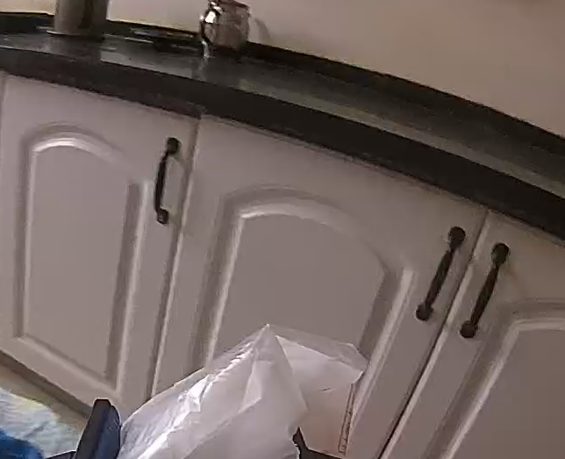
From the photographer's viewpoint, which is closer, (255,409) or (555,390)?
(255,409)

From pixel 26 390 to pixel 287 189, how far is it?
30.59 inches

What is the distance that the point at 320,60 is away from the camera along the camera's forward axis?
1.191 m

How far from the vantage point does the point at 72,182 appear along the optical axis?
2.713 ft

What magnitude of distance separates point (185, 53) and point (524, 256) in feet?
2.464

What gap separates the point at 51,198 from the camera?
0.856m

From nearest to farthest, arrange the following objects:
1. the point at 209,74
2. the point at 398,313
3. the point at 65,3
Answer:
the point at 398,313 < the point at 209,74 < the point at 65,3

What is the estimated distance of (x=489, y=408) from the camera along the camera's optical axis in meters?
0.664

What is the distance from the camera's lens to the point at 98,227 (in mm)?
831

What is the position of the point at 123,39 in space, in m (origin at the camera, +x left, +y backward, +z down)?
(0.338, -1.120, -0.431)

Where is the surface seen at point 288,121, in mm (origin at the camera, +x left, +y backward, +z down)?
(-9, -661, -133)

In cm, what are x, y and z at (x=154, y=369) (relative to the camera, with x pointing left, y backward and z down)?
(21.1, -86.6, 23.5)

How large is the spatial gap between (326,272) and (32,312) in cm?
59.8

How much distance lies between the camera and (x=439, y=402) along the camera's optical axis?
689 millimetres

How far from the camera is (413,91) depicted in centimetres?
113.1

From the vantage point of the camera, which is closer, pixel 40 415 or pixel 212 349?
pixel 40 415

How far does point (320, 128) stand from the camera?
2.128 ft

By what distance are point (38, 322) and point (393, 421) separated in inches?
26.66

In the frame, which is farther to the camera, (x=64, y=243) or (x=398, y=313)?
(x=64, y=243)

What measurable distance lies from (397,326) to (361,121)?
264 millimetres

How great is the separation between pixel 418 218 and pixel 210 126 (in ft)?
0.968

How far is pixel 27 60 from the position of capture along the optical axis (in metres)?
0.785

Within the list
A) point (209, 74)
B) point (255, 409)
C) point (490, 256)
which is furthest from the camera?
point (209, 74)
